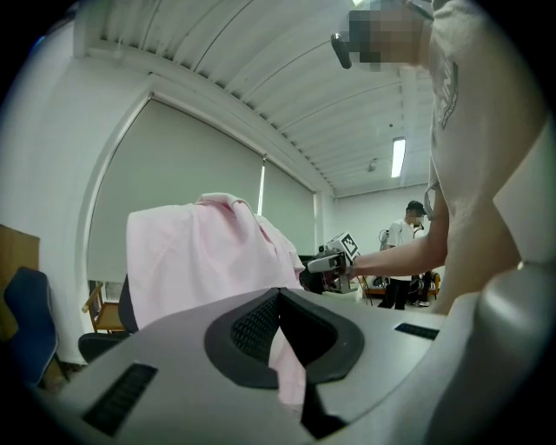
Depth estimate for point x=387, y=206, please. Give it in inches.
Around 108.9 in.
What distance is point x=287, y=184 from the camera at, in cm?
Around 243.5 cm.
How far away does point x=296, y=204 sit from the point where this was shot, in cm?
Around 258.2 cm.
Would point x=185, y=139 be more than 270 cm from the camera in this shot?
No.
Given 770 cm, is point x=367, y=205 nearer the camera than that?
Yes.
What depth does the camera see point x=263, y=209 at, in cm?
Around 192.9 cm.
